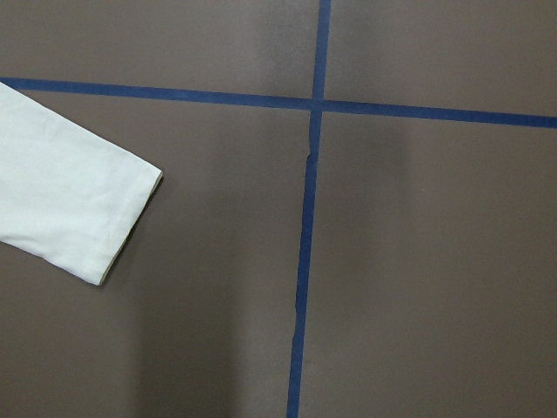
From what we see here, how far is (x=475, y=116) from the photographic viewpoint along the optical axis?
35.6 centimetres

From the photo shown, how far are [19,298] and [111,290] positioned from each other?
0.084 meters

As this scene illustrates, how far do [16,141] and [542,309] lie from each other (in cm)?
49.1

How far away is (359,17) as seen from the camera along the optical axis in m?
0.360

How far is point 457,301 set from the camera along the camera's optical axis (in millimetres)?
354

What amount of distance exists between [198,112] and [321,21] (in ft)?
0.449

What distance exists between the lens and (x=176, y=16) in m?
0.363

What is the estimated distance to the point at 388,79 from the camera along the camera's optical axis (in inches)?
14.10

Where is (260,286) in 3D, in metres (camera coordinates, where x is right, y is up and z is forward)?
(-0.017, -0.069, 0.357)

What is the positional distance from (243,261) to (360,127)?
0.159 meters

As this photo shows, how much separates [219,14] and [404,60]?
17.0 centimetres

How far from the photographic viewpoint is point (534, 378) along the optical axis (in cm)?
35.0

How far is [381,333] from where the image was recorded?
0.354 m

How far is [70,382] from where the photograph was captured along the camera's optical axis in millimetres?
355

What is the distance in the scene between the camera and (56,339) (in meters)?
0.357

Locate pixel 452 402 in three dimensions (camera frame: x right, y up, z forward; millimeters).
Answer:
(151, -171, 351)

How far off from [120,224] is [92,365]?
12.7 centimetres

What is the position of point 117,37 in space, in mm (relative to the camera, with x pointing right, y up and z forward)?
(-147, 154, 363)
